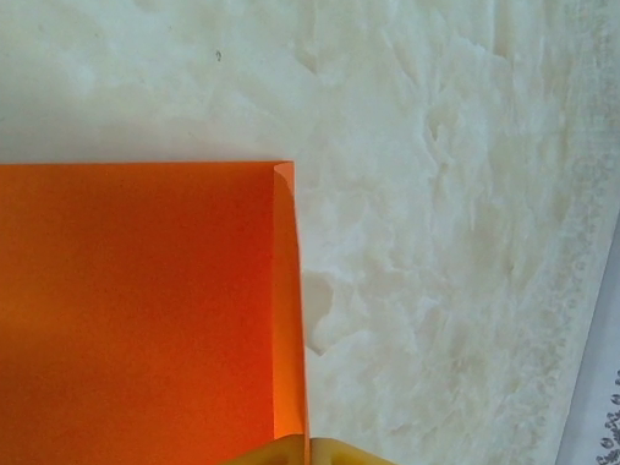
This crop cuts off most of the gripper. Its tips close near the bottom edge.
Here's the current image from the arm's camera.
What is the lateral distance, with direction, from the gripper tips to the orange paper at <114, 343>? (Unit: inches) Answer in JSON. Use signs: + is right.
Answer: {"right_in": -1.8}
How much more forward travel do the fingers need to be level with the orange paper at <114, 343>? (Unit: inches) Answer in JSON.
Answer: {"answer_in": 0.9}
